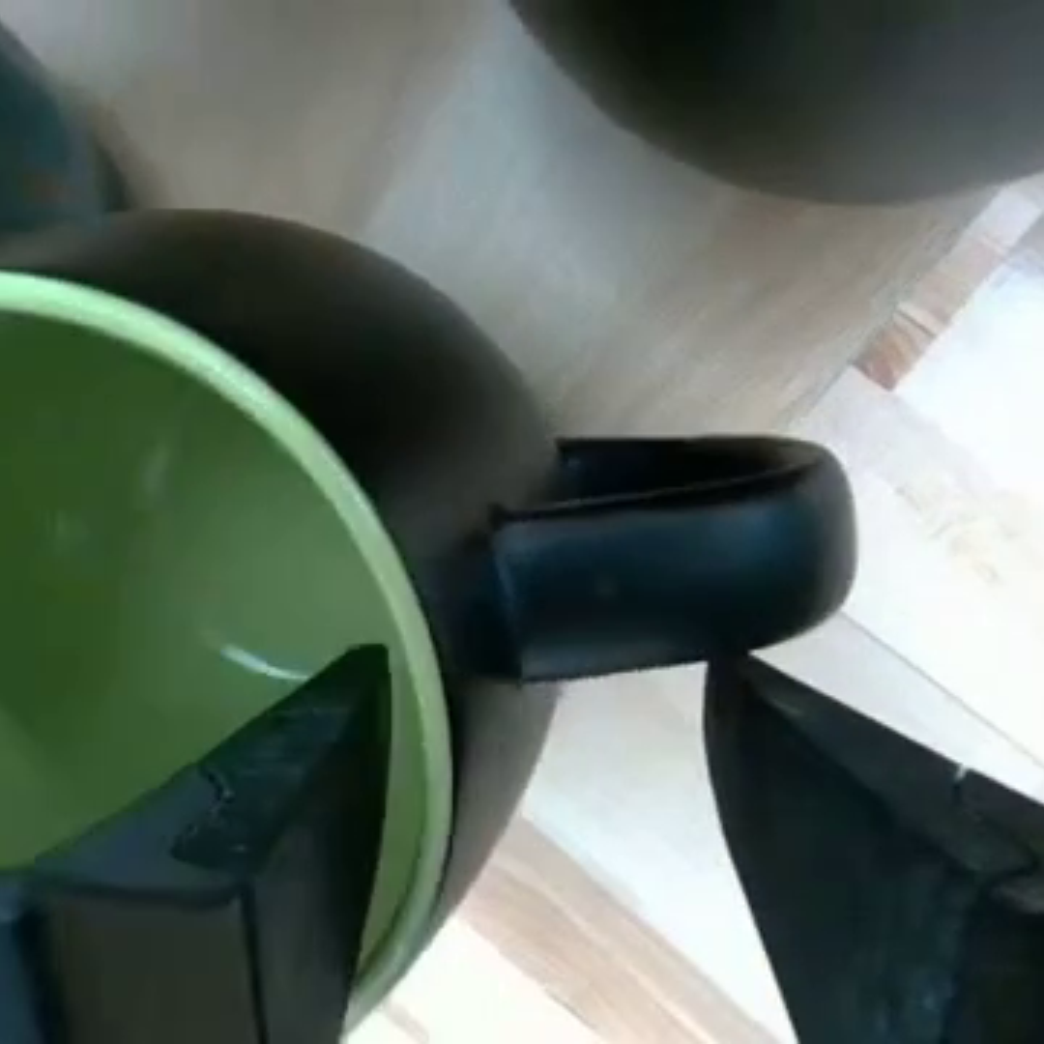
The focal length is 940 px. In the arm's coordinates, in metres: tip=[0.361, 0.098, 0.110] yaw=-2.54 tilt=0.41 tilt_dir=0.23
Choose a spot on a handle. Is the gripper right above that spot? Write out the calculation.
Handle: pixel (671, 546)
Where the gripper would land: (565, 688)
Error right in the image: about 0.015 m
Error up in the image: about 0.022 m
Image right, in the arm's axes = (cos(yaw), sin(yaw)) = (cos(-2.54), sin(-2.54)) = (-0.824, -0.566)
Image up, in the arm's axes = (-sin(yaw), cos(yaw)) = (0.566, -0.824)
Move = error right * image right + error up * image up = 0.015 * (-0.824, -0.566) + 0.022 * (0.566, -0.824) = (0.000, -0.027) m
New position = tip + move = (0.361, 0.098) + (0.000, -0.027) = (0.361, 0.071) m
Distance to move = sqrt(0.000^2 + (-0.027)^2) = 0.027 m
Lined up (within 0.02 m)? 0.027 >= 0.02, so no
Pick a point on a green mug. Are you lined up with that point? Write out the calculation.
Green mug: pixel (50, 584)
Where the gripper would land: (565, 688)
Error right in the image: about -0.085 m
Error up in the image: about 0.001 m
Image right, in the arm's axes = (cos(yaw), sin(yaw)) = (cos(-2.54), sin(-2.54)) = (-0.824, -0.566)
Image up, in the arm's axes = (-sin(yaw), cos(yaw)) = (0.566, -0.824)
Move = error right * image right + error up * image up = -0.085 * (-0.824, -0.566) + 0.001 * (0.566, -0.824) = (0.071, 0.047) m
New position = tip + move = (0.361, 0.098) + (0.071, 0.047) = (0.432, 0.145) m
Distance to move = sqrt(0.071^2 + 0.047^2) = 0.085 m
Lined up (within 0.02 m)? 0.085 >= 0.02, so no
